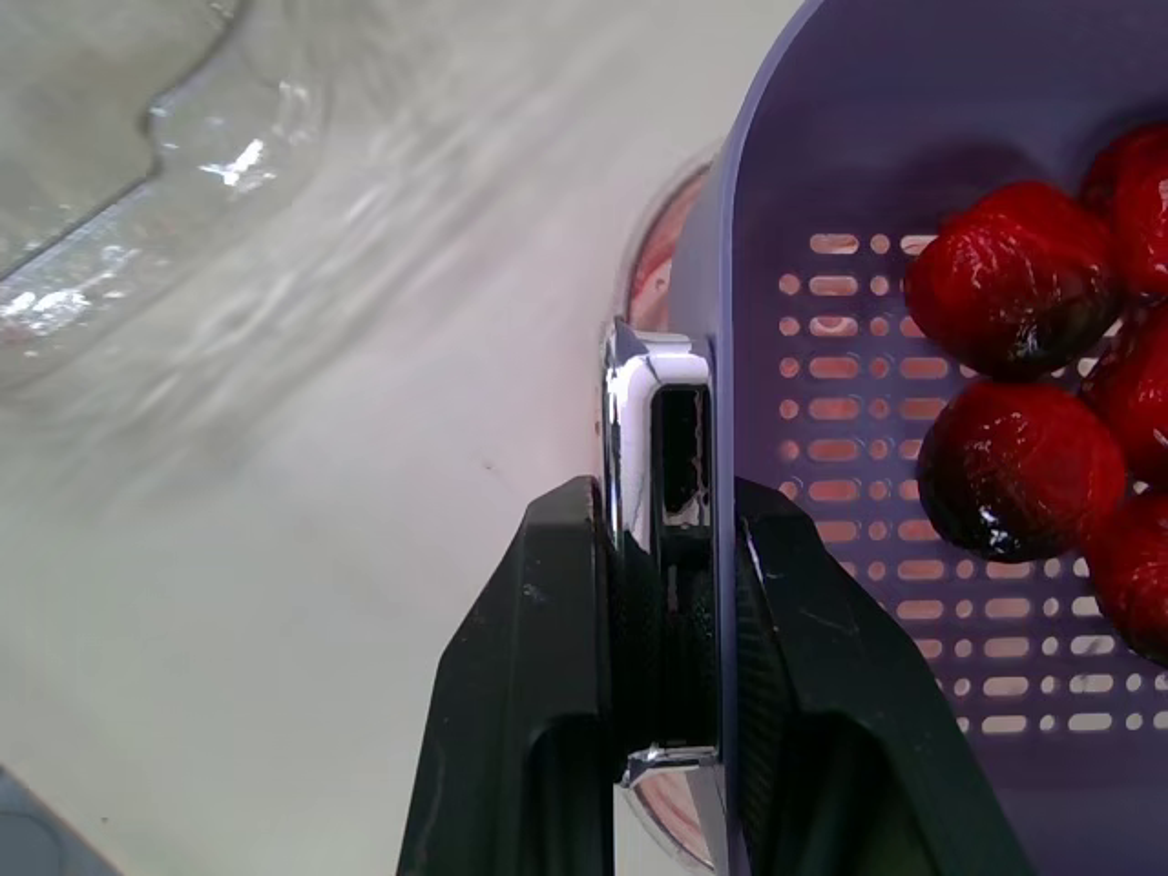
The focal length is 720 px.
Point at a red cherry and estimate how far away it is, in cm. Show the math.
Pixel: (1019, 469)
Edges: (1016, 562), (1027, 385)
Span in pixels = sqrt((1027 - 1016)^2 + (562 - 385)^2) = 177 px
Real span: about 2.9 cm
Distance from the camera = focal length * real span / span in pixels = 720 * 2.9 / 177 = 11.8 cm
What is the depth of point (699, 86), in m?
0.210
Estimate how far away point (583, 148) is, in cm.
20.7
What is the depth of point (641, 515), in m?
0.071
